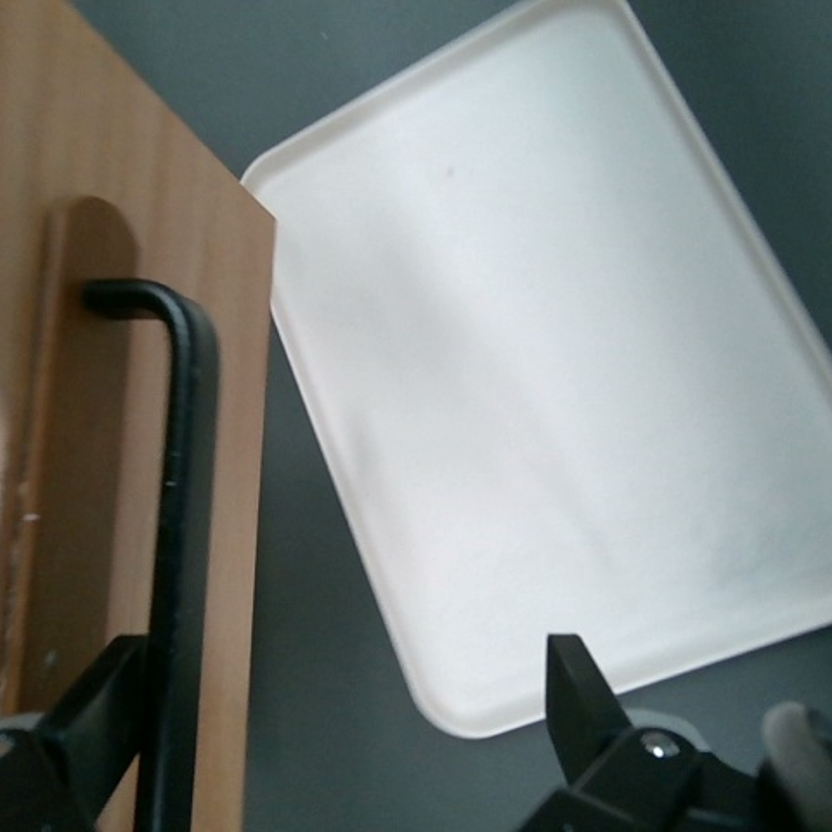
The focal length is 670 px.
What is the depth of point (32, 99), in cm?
14.5
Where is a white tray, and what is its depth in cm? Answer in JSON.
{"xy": [593, 429], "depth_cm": 37.6}
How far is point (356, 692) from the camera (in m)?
0.399
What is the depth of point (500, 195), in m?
0.406
